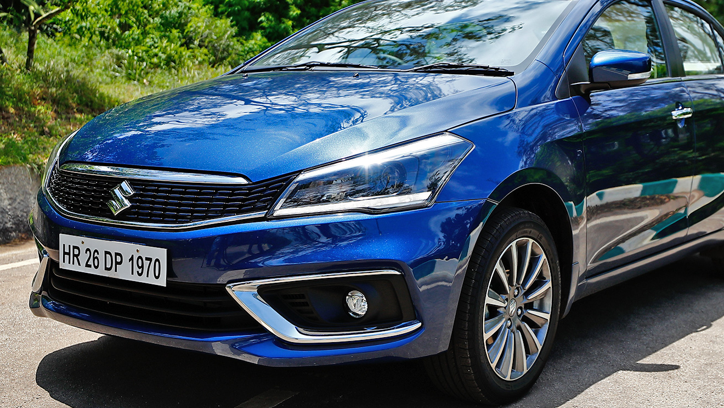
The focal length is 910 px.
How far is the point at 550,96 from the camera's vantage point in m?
3.59

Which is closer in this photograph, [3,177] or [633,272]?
[633,272]

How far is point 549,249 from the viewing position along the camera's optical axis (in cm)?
350

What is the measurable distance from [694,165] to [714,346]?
0.92m

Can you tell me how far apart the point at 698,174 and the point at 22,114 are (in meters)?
5.88

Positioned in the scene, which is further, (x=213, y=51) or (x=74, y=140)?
(x=213, y=51)

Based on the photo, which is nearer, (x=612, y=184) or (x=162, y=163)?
(x=162, y=163)

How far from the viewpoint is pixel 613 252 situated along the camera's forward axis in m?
3.98

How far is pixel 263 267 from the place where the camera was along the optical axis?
9.42 feet

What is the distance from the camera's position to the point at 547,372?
381cm

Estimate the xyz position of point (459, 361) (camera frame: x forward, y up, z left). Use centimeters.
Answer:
(317, -55, -34)

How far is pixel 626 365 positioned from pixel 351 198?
5.59 ft

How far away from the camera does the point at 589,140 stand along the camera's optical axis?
3693 millimetres

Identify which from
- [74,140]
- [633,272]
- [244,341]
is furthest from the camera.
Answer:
[633,272]

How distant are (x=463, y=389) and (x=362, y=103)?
1.09 metres

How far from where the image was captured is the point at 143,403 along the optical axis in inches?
133

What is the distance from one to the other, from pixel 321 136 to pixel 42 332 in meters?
2.04

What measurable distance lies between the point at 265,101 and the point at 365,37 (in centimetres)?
97

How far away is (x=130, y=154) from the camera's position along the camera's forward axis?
3.16 meters

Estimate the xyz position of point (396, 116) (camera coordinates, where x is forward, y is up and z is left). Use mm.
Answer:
(3124, 302, -119)

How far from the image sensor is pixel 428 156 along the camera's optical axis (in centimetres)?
301

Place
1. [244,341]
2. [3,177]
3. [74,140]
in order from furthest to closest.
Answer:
[3,177] > [74,140] > [244,341]

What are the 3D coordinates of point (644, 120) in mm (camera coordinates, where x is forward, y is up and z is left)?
(4084, 382, -1295)
